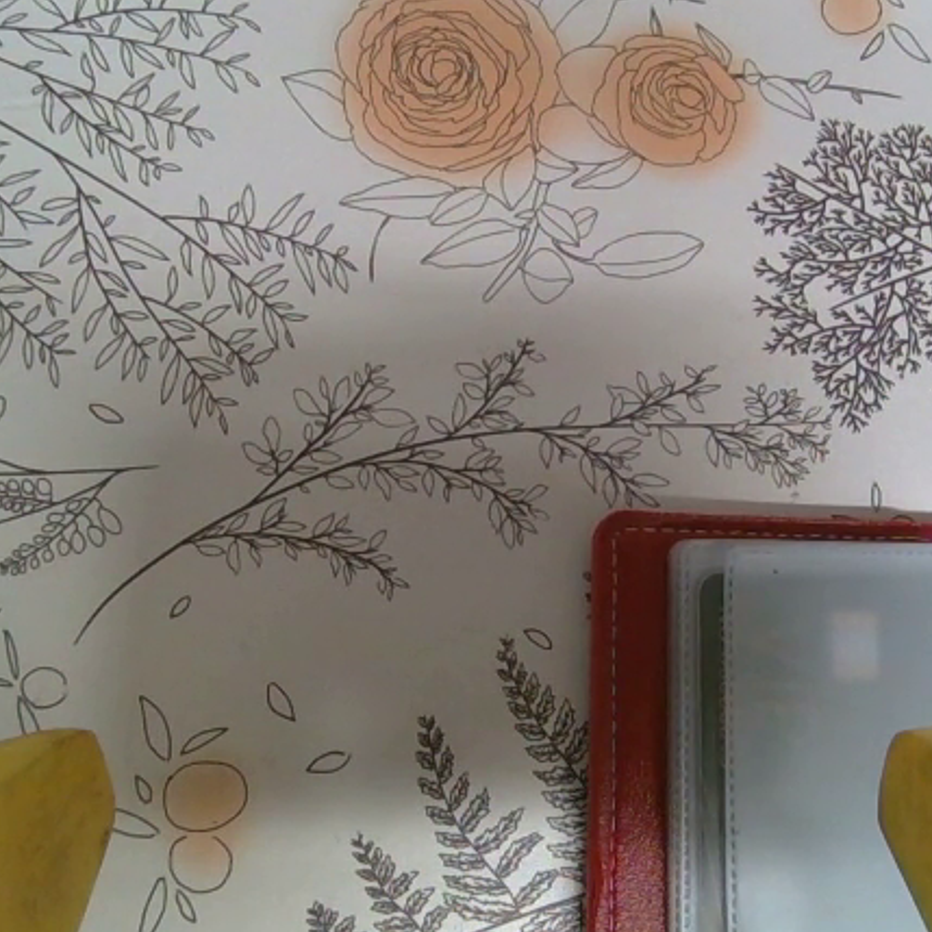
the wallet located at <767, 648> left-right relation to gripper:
right
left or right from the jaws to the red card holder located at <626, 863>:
right
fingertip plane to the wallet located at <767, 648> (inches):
1.8
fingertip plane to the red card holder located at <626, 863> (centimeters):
2.4
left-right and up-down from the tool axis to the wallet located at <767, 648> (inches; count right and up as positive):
[1.7, -0.8]
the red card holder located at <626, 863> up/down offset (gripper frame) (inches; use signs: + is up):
-1.9
